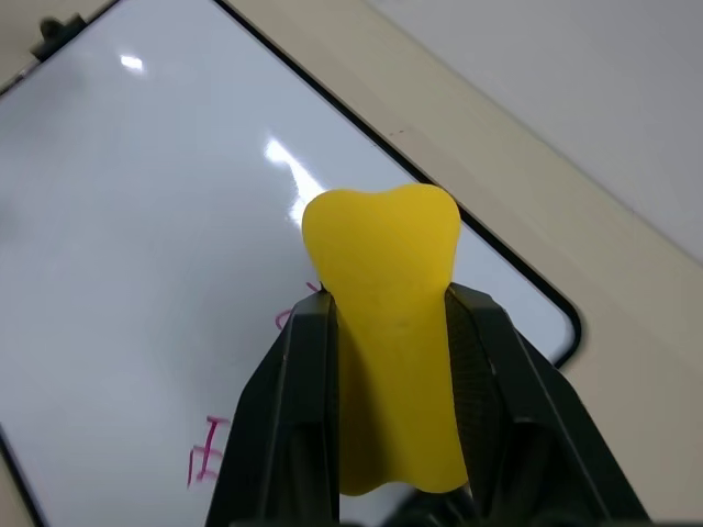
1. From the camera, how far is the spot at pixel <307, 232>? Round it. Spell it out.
four inches
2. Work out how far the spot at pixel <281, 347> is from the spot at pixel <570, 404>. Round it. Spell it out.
two inches
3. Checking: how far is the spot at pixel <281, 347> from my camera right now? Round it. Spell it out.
three inches
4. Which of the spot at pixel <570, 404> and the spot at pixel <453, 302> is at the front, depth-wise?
the spot at pixel <570, 404>
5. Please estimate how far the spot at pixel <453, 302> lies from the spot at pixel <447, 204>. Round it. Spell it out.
one inch
